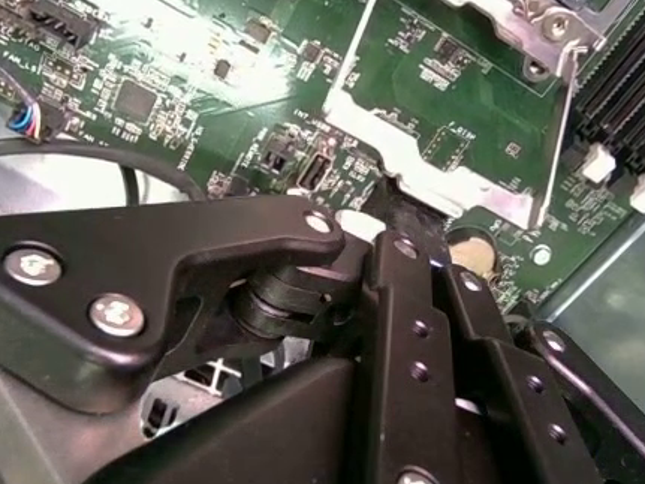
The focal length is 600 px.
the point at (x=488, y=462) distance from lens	0.083 meters.
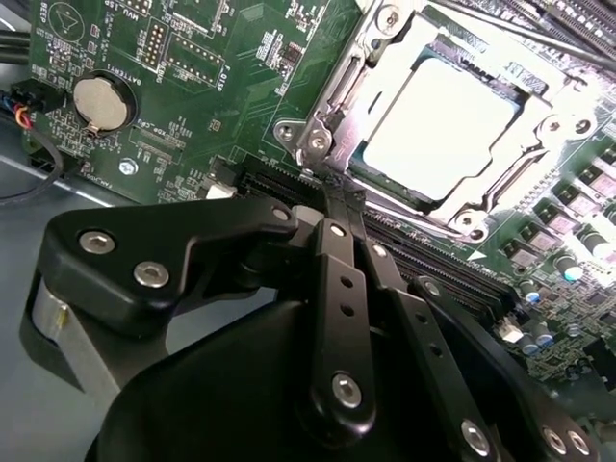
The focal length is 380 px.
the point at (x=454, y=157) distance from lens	0.141 meters.
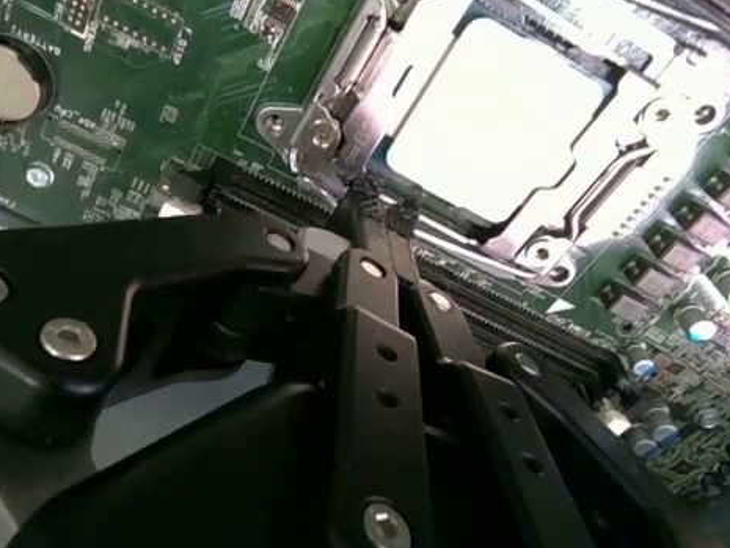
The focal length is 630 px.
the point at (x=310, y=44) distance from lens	0.151 meters.
